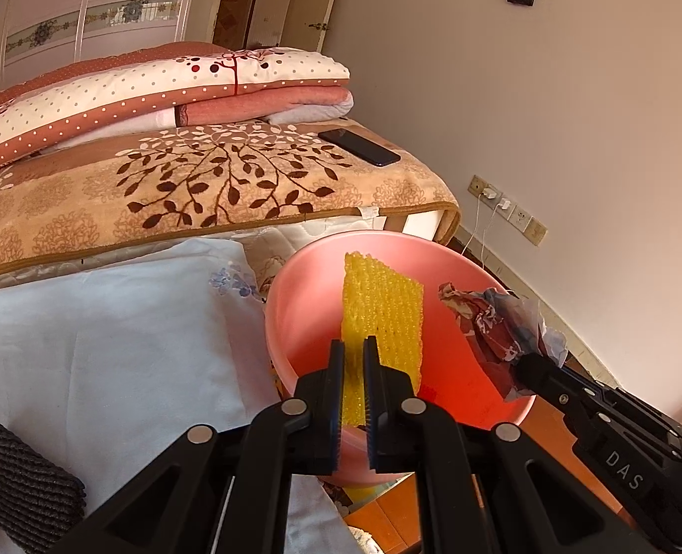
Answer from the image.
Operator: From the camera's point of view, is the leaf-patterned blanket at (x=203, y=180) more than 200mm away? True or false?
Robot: True
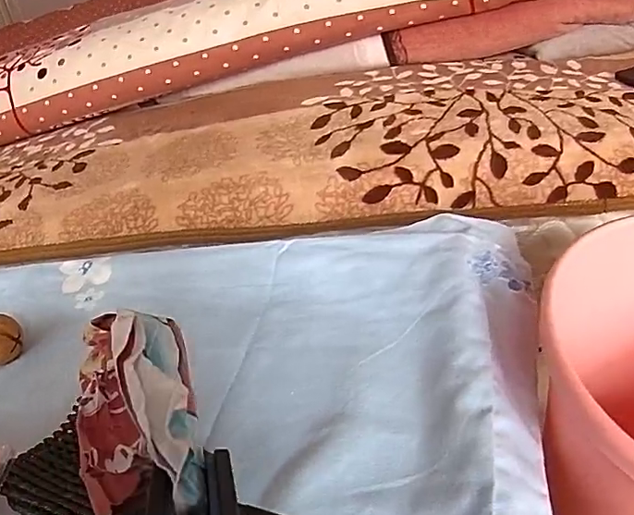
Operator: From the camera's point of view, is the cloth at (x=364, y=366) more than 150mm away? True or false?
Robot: True
